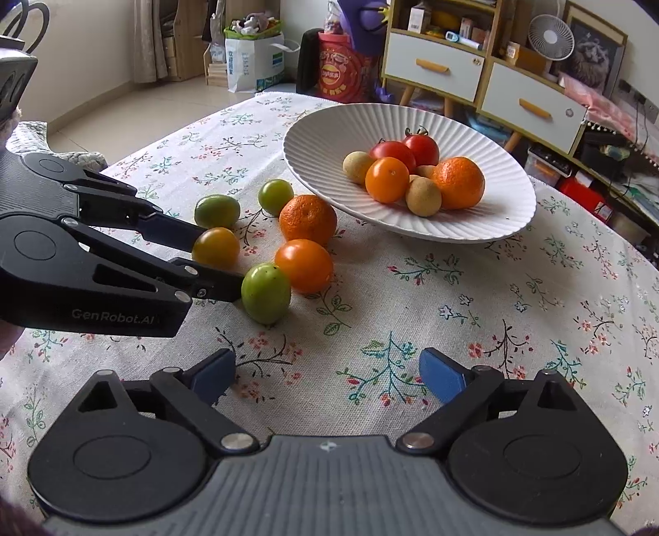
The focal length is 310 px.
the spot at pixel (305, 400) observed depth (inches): 6
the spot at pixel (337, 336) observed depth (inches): 6
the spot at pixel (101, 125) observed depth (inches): 46
